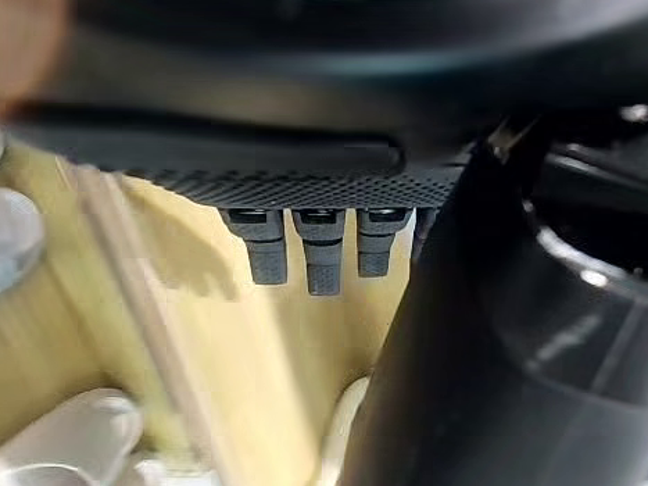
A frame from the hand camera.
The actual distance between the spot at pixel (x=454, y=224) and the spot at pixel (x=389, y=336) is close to 1.0 inches.
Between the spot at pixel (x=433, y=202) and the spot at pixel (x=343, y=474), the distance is 2.4 inches.
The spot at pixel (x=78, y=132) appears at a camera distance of 2.6 inches.
